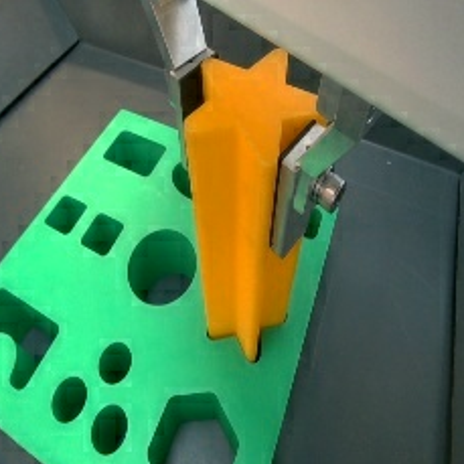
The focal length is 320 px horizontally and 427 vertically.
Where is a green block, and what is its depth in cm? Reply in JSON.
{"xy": [108, 394], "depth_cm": 19.5}
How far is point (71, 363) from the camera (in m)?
0.204
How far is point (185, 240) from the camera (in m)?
0.251
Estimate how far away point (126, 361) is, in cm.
22.3
